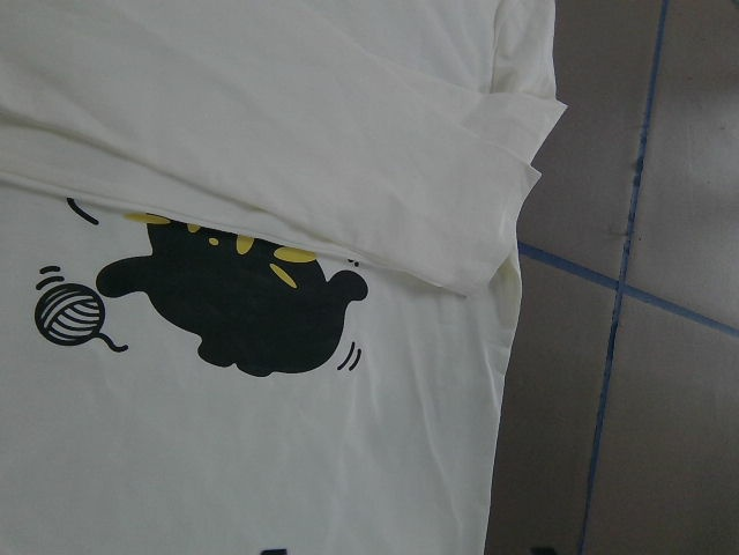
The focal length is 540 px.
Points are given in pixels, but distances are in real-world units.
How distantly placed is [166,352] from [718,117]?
2.302 ft

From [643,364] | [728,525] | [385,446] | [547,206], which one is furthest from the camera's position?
[728,525]

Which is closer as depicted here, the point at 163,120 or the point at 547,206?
the point at 163,120

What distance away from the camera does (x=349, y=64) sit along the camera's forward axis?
0.359 meters

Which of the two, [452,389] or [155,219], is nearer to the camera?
[155,219]

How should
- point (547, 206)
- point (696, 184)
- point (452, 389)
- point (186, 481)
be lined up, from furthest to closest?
point (696, 184), point (547, 206), point (452, 389), point (186, 481)

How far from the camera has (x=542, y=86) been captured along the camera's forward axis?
44.5cm

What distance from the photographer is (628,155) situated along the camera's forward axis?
55.3 cm

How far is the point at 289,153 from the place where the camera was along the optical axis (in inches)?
13.15

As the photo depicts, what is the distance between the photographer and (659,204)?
59.0 cm

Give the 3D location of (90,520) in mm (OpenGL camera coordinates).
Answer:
(-146, -125, -279)

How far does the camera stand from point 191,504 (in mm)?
308

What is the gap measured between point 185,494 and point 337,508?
4.19 inches

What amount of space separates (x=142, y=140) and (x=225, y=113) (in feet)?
0.165

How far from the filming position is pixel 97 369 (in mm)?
280

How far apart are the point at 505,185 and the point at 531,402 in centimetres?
19.5

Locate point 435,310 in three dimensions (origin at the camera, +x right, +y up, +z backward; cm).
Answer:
(5.0, -2.3, -40.9)

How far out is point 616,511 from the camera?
56.3cm

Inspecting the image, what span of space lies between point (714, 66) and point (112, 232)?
0.711 meters

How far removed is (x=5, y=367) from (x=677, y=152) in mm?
659

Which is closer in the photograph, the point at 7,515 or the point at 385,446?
the point at 7,515

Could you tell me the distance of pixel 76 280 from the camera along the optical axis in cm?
27.3

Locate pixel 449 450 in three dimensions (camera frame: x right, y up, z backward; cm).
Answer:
(6.2, -13.3, -42.0)
